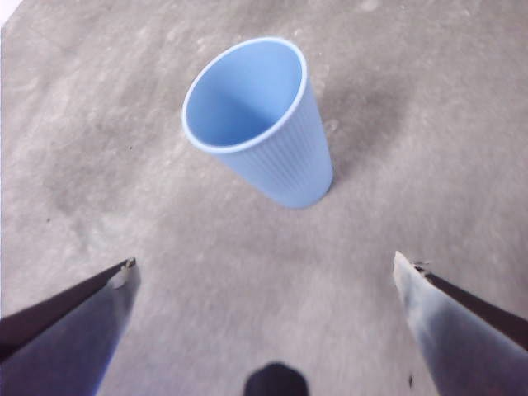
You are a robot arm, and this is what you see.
- gripper advance to level with the blue ribbed cup: 167 mm
- in-plane offset from the gripper axis to the blue ribbed cup: 15 mm left and 30 mm up
